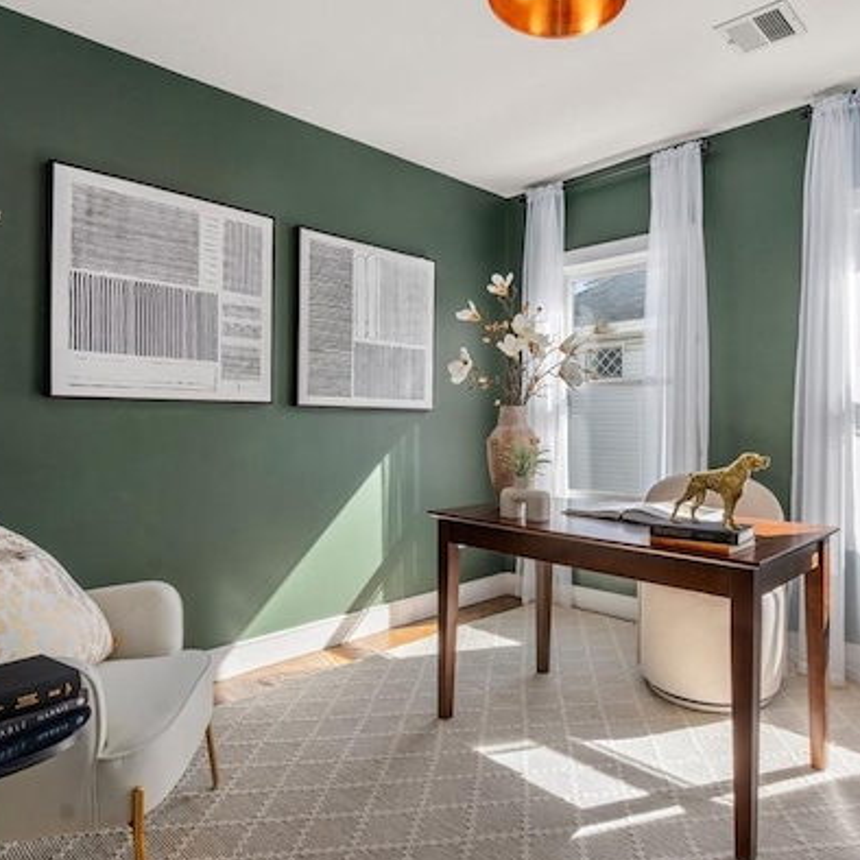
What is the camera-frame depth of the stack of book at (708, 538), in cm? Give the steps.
Edges: (649, 539), (755, 541)
Actual size across the line of sight ≈ 29.6 cm
Apparent size = √((755 - 649)² + (541 - 539)²) = 106 px
Focal length ≈ 670 px
Depth = focal length · actual size / apparent size = 670 · 29.6 / 106 = 187.1 cm
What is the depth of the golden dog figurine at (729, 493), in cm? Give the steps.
Edges: (672, 518), (770, 458)
Actual size across the line of sight ≈ 32.9 cm
Apparent size = √((770 - 672)² + (518 - 458)²) = 115 px
Depth = focal length · actual size / apparent size = 670 · 32.9 / 115 = 191.7 cm
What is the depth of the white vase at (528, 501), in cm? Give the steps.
Edges: (498, 499), (551, 499)
Actual size across the line of sight ≈ 18.5 cm
Apparent size = 551 - 498 = 53 px
Depth = focal length · actual size / apparent size = 670 · 18.5 / 53 = 233.9 cm
